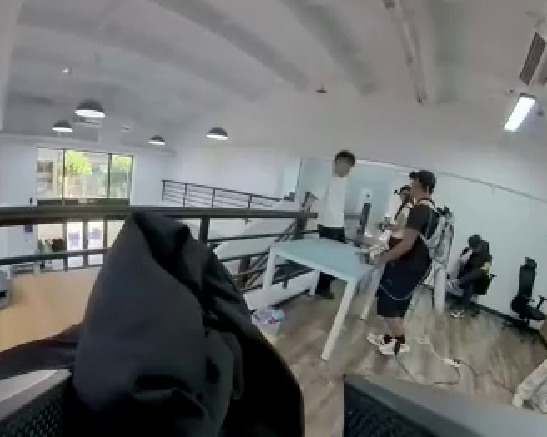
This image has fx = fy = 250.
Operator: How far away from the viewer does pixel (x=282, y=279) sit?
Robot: around 117.5 in
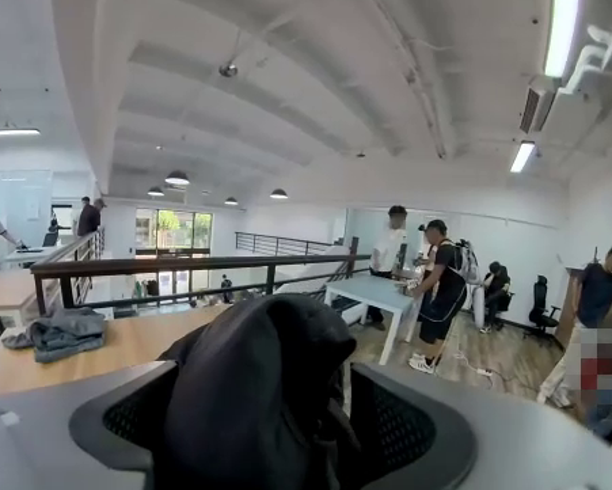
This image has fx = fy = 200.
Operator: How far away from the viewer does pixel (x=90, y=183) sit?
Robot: around 129.6 in
